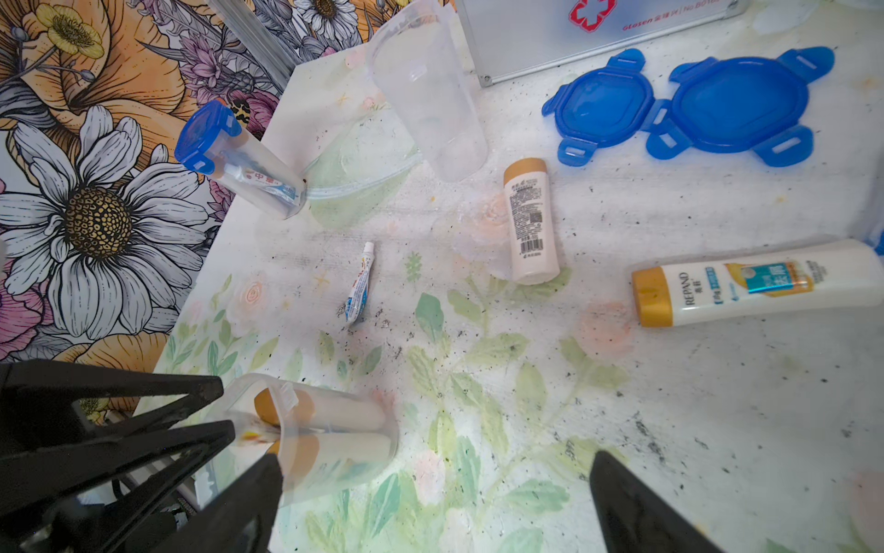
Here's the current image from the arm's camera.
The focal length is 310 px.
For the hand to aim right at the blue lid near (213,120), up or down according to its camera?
In the gripper's camera frame, the direction toward the blue lid near (213,120) is up.

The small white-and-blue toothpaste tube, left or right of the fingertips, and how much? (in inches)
The side offset from the fingertips to the small white-and-blue toothpaste tube works out to 3.5 inches left.

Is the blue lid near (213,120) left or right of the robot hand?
The side of the gripper that the blue lid near (213,120) is on is the left.

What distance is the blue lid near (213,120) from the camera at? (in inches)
From the viewpoint of this photo, the blue lid near (213,120) is 14.5 inches away.

